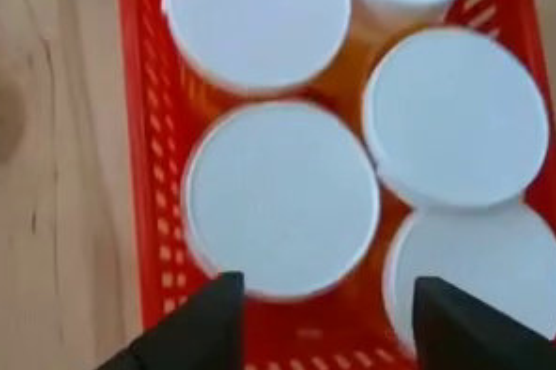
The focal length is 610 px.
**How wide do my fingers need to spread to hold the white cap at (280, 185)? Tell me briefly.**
4.5 cm

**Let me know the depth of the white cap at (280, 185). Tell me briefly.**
Depth: 13.9 cm.

